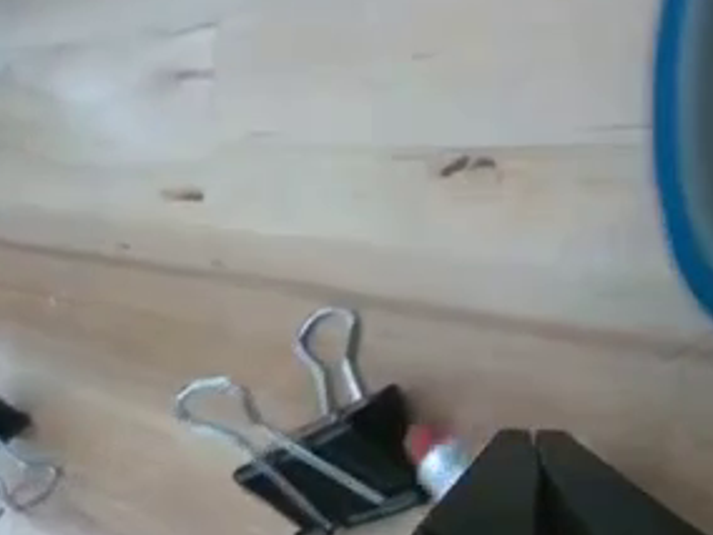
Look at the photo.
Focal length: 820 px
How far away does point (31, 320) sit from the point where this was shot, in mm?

237

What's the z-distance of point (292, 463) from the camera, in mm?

138

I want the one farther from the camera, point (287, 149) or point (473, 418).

point (287, 149)

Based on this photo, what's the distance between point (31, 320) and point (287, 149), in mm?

113

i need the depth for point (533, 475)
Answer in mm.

86

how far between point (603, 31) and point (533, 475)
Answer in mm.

66

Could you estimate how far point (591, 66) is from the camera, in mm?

117

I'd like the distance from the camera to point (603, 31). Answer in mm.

116

